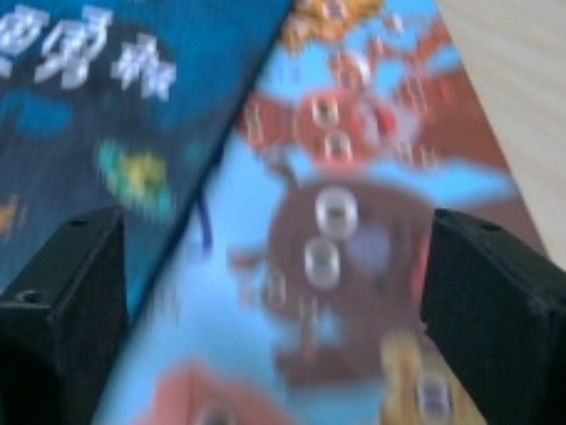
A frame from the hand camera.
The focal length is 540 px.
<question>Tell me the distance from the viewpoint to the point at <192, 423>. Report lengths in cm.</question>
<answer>12.1 cm</answer>
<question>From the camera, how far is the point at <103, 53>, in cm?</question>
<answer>17.3 cm</answer>
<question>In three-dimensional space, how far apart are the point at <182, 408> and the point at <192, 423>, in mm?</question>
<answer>4 mm</answer>
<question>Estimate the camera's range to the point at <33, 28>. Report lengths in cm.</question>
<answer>17.7 cm</answer>
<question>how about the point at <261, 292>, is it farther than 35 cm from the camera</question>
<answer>nope</answer>
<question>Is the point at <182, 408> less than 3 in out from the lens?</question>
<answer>nope</answer>
